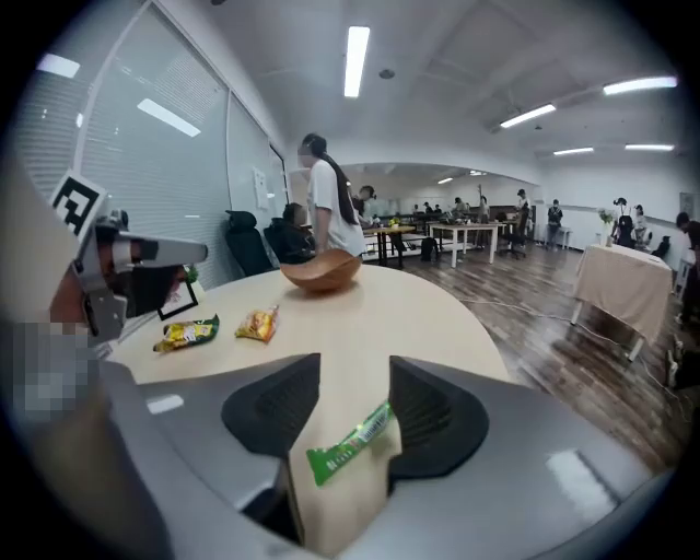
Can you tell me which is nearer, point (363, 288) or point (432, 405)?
point (432, 405)

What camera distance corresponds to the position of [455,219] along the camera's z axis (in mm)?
2558

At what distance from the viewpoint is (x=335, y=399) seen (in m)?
0.16

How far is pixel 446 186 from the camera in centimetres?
378.9

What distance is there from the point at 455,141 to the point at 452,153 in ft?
1.04

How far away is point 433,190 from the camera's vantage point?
385.4 cm

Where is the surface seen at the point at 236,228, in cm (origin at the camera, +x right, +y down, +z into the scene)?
(-83.9, -34.8, 101.5)

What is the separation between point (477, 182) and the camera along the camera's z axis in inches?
139.74

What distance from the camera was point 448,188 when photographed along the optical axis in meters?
3.81

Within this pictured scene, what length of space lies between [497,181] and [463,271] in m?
3.50

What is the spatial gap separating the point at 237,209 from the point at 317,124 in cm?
276.1

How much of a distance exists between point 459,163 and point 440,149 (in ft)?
1.96

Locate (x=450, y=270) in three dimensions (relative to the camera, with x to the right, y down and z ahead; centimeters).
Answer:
(163.0, -10.0, 258.0)

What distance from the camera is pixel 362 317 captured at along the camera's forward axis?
32.3cm

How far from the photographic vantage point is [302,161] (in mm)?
1045

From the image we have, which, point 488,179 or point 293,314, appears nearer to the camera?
point 293,314

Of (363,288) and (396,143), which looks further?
(396,143)
